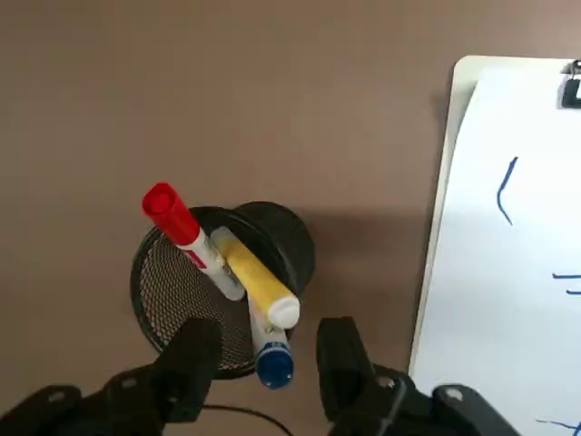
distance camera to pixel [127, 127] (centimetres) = 27.4
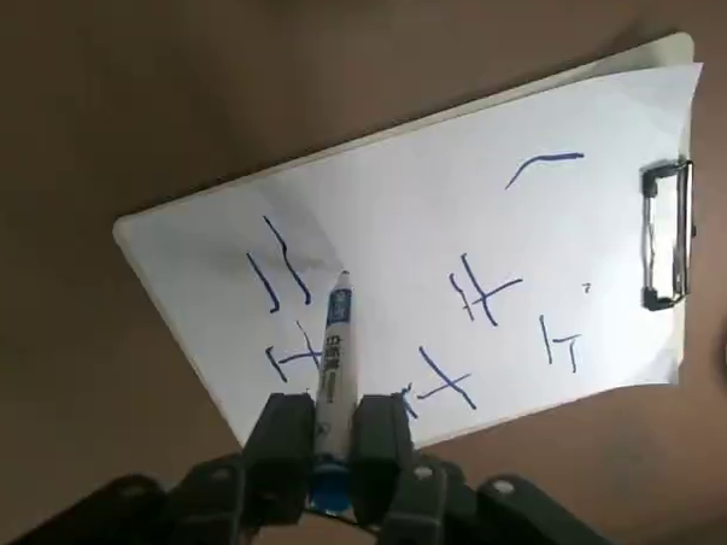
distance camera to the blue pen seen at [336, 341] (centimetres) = 17.4
